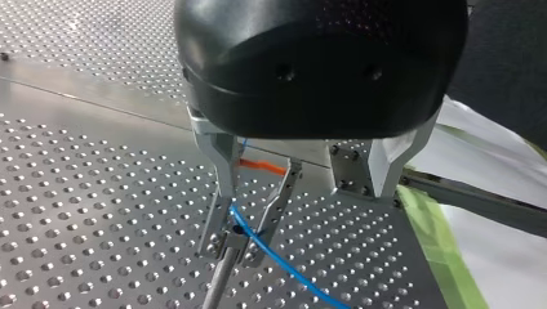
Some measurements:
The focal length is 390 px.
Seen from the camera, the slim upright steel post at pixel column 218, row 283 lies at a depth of 8.0 in.
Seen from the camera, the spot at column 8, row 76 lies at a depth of 17.5 in.
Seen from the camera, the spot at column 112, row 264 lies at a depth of 11.5 in.
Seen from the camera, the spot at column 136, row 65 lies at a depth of 22.2 in.
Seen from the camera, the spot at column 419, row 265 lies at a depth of 15.8 in.
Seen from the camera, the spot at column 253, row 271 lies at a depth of 12.9 in.
